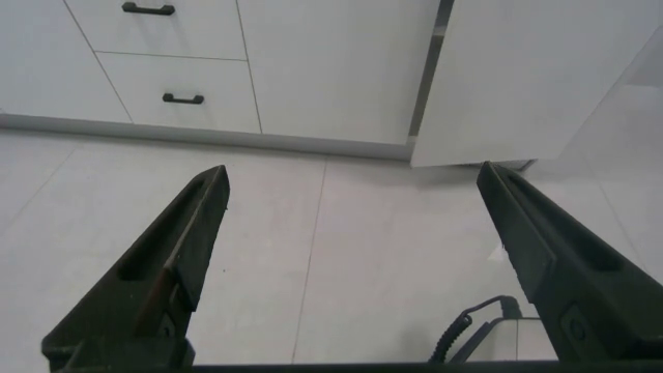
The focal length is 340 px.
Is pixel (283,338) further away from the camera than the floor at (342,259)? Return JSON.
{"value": false}
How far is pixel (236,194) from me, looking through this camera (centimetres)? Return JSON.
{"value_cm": 89.9}
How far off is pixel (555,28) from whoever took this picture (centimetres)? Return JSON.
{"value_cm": 61.9}
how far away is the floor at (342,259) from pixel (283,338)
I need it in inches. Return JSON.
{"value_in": 8.4}
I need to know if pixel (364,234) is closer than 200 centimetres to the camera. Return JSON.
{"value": true}
